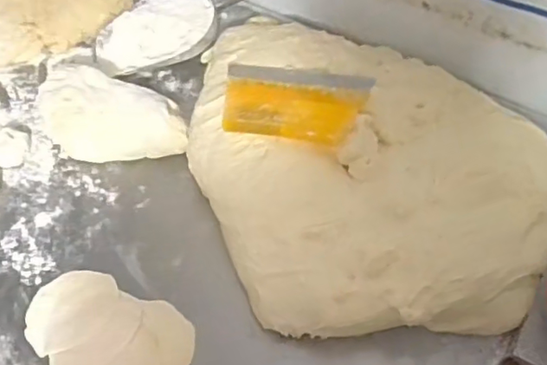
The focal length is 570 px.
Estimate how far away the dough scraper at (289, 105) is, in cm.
76.3
